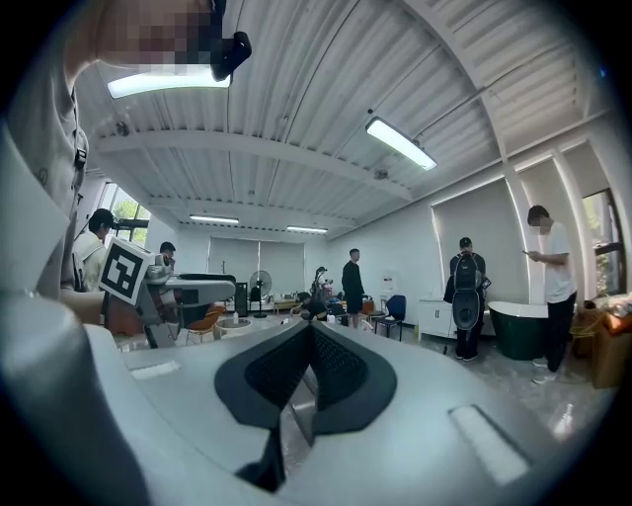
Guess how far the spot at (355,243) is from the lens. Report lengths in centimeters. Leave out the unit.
451.2
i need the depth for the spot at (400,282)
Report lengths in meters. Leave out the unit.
3.097
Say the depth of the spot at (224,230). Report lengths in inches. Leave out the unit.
180.2
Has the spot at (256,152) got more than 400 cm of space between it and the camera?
no
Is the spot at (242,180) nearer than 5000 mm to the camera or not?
yes
